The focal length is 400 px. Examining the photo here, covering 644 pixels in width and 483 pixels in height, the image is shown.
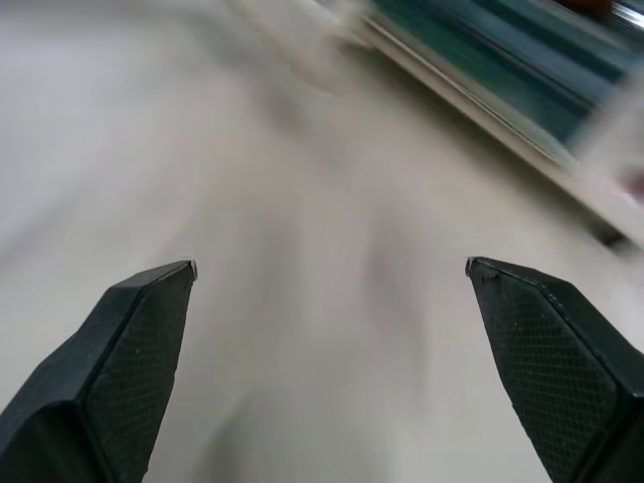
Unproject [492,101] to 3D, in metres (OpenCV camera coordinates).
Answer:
(0.105, -0.084, 0.237)

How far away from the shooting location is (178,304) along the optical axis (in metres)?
0.089

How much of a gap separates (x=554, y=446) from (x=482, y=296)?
0.037 meters

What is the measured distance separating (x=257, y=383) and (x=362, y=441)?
3.6 centimetres

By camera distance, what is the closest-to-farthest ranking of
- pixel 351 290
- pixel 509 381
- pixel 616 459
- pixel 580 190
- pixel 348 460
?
pixel 616 459
pixel 509 381
pixel 348 460
pixel 351 290
pixel 580 190

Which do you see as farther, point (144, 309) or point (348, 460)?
point (348, 460)

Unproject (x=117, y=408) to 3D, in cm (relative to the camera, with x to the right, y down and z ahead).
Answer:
(-3.2, 2.6, 6.2)

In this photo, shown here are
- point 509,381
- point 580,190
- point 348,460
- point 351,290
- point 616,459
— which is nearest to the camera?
point 616,459

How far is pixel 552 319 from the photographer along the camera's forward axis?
69mm

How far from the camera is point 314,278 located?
0.524ft

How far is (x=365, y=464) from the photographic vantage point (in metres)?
0.115

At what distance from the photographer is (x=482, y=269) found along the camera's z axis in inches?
3.86

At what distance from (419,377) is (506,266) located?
2.43 inches

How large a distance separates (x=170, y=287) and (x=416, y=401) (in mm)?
90

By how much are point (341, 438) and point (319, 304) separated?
4.8cm

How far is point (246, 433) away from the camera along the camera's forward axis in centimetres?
11.0

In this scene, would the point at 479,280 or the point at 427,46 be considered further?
the point at 427,46

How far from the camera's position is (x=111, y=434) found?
2.39 inches

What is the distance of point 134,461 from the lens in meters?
0.067

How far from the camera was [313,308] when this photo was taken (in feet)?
0.489

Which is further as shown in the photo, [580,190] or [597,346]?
[580,190]

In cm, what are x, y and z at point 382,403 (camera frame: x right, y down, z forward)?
(2.2, 5.3, 13.0)

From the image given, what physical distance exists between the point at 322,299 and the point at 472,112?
0.170 metres
